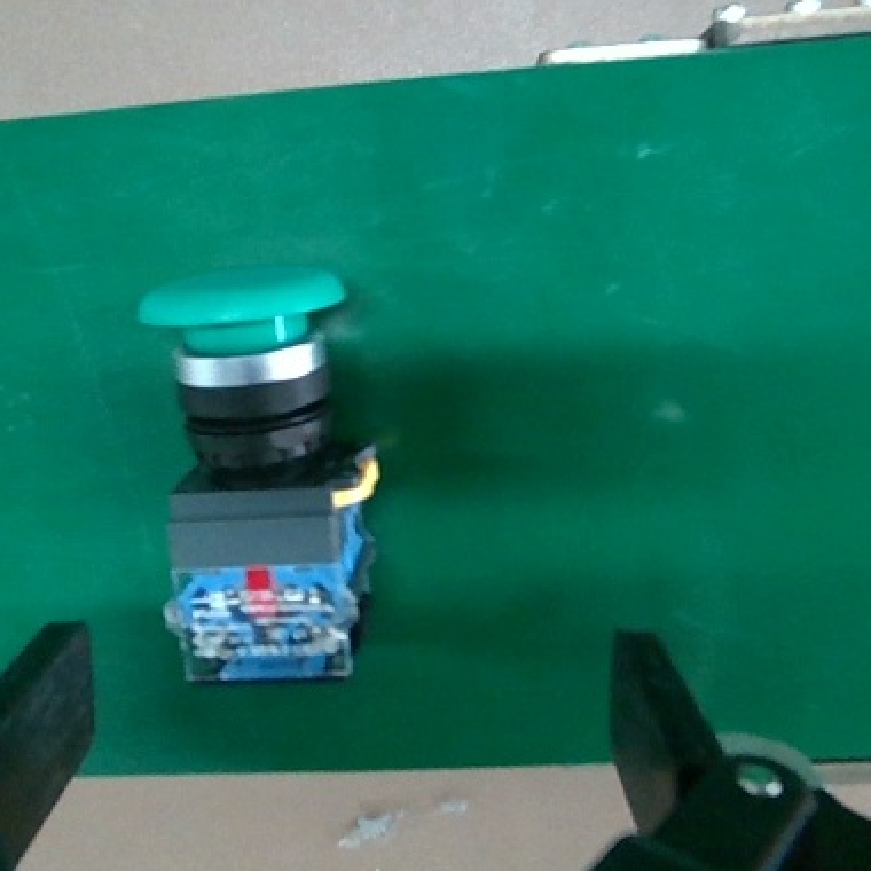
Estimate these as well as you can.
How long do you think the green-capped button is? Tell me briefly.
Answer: That's around 3.7 cm.
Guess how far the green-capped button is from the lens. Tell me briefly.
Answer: I'd estimate 16.2 cm.
